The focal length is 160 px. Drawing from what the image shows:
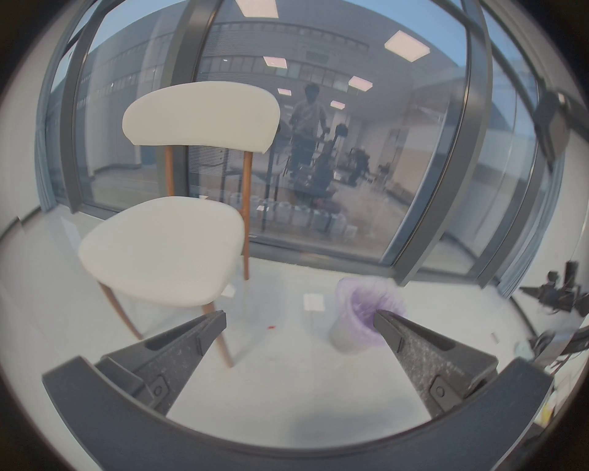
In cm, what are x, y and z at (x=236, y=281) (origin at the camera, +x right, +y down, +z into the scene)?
(-29.9, 23.8, 78.7)

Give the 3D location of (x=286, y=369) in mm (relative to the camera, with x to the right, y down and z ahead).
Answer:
(-29, 493, 486)

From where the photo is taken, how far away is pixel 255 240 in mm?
1016

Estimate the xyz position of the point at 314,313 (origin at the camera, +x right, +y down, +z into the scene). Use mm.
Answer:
(98, 372, 721)

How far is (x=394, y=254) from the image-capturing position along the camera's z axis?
1041 millimetres

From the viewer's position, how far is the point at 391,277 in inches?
41.30

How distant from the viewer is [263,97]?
0.344 metres

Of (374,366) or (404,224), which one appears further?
(404,224)

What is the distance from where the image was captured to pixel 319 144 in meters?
0.711

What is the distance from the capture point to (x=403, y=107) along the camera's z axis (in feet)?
1.848

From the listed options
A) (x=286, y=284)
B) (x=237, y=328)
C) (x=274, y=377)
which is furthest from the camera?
(x=286, y=284)

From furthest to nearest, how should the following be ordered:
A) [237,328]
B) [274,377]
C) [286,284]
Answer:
[286,284] > [237,328] > [274,377]

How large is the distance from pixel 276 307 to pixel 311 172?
0.689m

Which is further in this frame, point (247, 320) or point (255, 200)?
point (255, 200)

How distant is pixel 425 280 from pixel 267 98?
1595 mm

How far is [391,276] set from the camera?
1046mm

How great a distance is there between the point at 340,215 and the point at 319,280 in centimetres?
40.6

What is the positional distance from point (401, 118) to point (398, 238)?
739 mm

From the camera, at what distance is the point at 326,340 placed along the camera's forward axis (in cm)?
60.9

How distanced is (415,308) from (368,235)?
59.6 cm

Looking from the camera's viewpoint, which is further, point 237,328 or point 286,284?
point 286,284

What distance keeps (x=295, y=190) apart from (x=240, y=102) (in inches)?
21.07

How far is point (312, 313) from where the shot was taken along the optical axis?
0.717 meters
